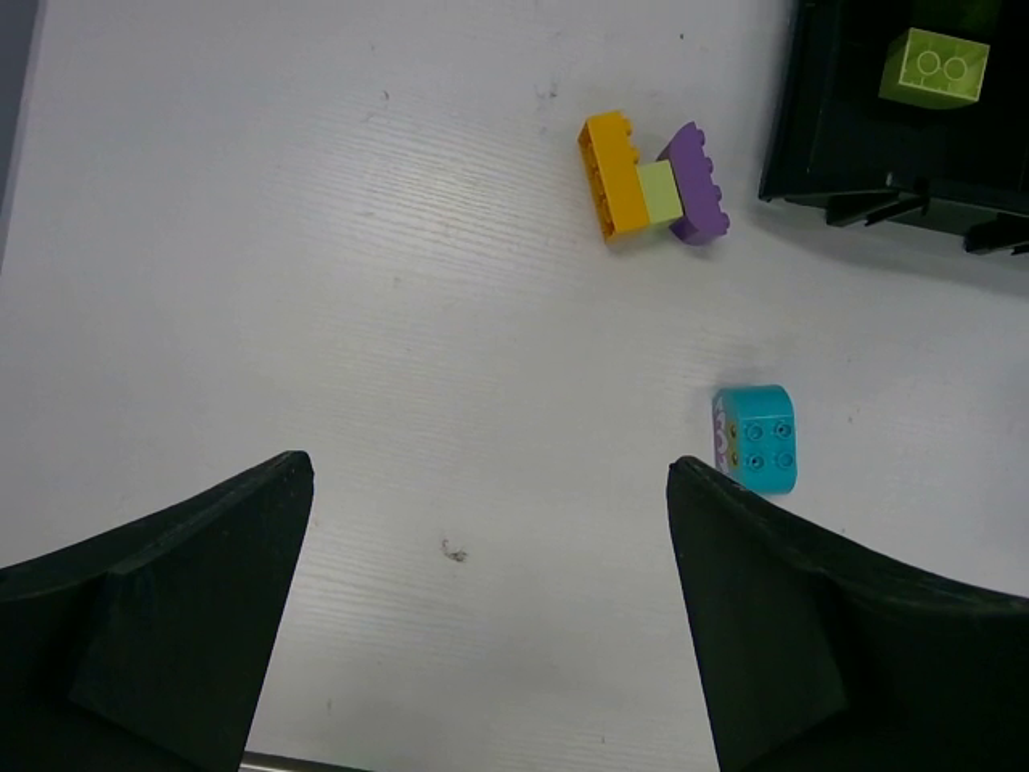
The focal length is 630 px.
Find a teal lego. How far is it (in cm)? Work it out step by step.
Position in the image: (756, 425)
Edge pixels: (715, 442), (794, 439)
Apparent span = sqrt((794 - 715)^2 + (442 - 439)^2) = 79 px
Real span ≈ 4.2 cm
Distance from the camera = focal length * real span / apparent span = 630 * 4.2 / 79 = 33.5 cm
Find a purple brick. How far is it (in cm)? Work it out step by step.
Position in the image: (701, 224)
Edge pixels: (675, 137), (705, 244)
Apparent span = sqrt((705 - 675)^2 + (244 - 137)^2) = 111 px
Real span ≈ 5.9 cm
Distance from the camera = focal length * real span / apparent span = 630 * 5.9 / 111 = 33.5 cm
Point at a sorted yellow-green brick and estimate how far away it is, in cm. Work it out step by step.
Position in the image: (934, 71)
Edge pixels: (888, 61), (983, 82)
Apparent span = sqrt((983 - 888)^2 + (82 - 61)^2) = 97 px
Real span ≈ 5.4 cm
Distance from the camera = focal length * real span / apparent span = 630 * 5.4 / 97 = 35.1 cm
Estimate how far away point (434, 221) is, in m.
0.362
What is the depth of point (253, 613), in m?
0.117
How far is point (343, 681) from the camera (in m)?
0.369
